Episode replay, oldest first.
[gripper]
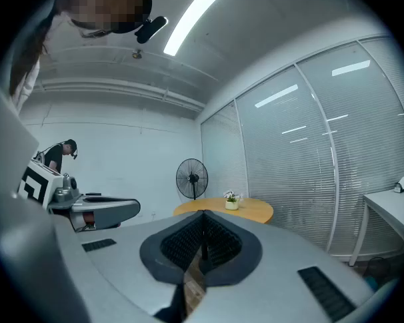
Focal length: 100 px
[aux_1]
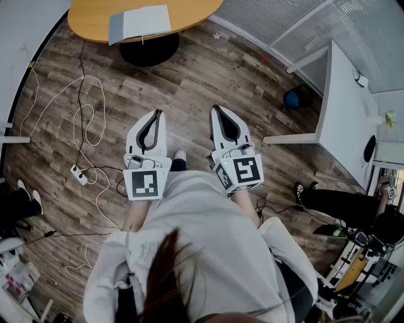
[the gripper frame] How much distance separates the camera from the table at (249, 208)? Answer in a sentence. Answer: That's 2.9 ft.
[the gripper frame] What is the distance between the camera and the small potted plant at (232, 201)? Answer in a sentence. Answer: It's roughly 3.0 ft from the lens.
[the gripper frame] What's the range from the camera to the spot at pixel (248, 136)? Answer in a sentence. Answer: The spot at pixel (248, 136) sits about 4.6 ft away.
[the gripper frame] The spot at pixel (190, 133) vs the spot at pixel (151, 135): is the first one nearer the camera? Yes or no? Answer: No
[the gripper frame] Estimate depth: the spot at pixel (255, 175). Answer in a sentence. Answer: It's roughly 4.2 ft from the lens.
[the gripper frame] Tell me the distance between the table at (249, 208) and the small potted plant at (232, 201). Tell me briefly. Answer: Straight line: 0.6 ft.
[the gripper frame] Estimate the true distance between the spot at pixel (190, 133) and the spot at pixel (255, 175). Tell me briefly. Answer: approx 5.9 ft
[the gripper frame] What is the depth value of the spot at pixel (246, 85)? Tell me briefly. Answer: Roughly 4.4 ft.
